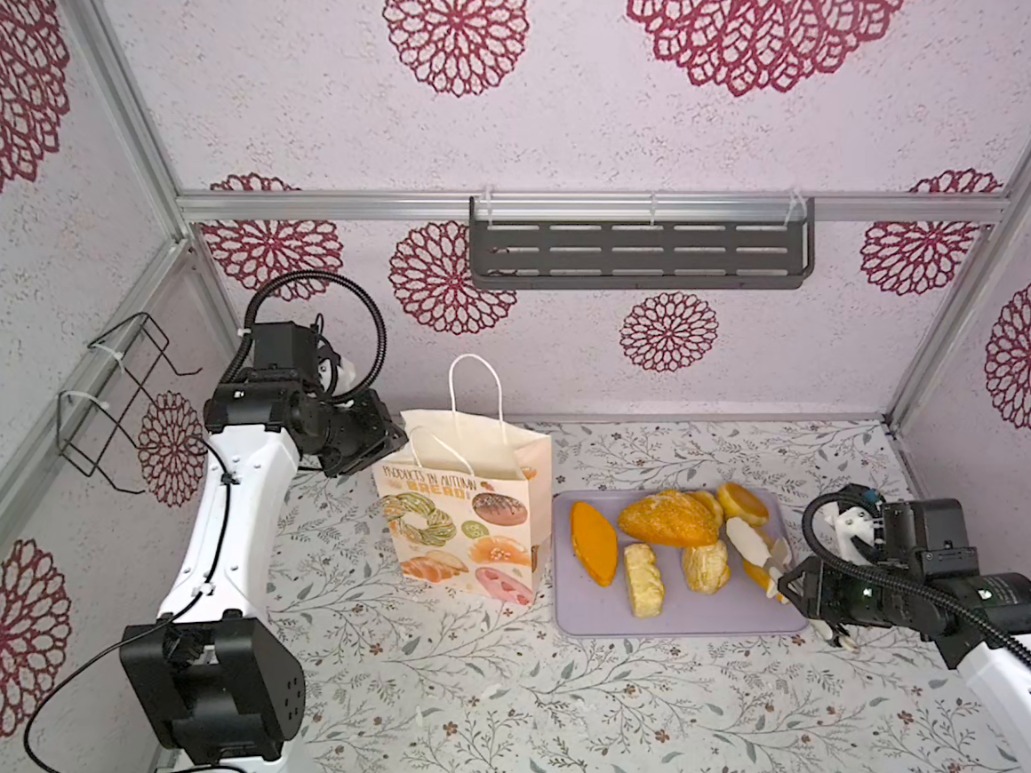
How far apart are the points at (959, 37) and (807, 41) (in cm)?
18.4
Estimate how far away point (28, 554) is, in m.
0.71
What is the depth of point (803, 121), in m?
0.88
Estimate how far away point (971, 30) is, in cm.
79.7
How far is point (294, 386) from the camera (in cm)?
60.4
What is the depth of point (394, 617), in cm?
98.3
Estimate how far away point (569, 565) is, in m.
1.03
